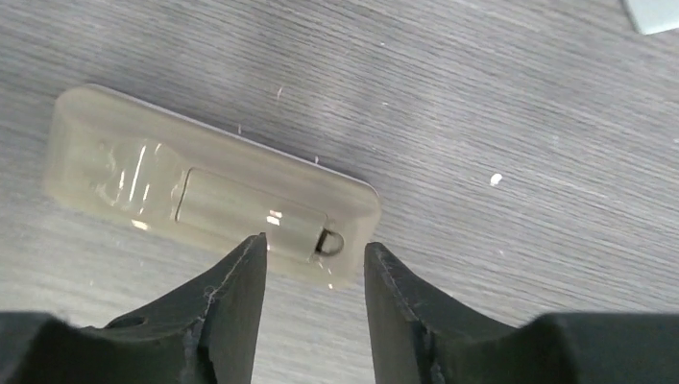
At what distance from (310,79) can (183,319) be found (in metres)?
0.118

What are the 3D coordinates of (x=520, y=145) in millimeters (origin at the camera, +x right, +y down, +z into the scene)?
(79, -20, 185)

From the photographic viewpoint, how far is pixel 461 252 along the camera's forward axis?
0.199 meters

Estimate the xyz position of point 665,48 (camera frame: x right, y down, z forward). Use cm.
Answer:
(13.4, -5.9, 17.7)

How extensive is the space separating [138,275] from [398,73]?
0.485ft

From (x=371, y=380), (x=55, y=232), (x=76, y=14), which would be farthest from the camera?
(x=371, y=380)

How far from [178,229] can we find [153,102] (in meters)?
0.053

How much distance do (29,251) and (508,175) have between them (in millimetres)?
220

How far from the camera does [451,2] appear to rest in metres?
0.165

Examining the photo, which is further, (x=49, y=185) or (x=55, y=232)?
(x=55, y=232)

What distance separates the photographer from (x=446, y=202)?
191 millimetres

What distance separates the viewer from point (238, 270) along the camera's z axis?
10.7cm

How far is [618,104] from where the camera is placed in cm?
18.3

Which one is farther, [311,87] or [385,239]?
[385,239]

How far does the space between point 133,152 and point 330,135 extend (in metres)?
0.078

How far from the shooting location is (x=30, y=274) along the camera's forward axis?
0.185m

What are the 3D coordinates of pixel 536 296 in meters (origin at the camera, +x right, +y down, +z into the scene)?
(0.099, 0.052, 0.210)

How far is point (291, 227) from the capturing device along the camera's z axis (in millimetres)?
166

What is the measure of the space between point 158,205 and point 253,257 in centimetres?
5.9

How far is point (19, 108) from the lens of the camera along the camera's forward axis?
0.163 meters

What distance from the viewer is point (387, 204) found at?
0.189 meters

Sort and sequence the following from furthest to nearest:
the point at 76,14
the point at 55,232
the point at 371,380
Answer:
the point at 371,380
the point at 55,232
the point at 76,14
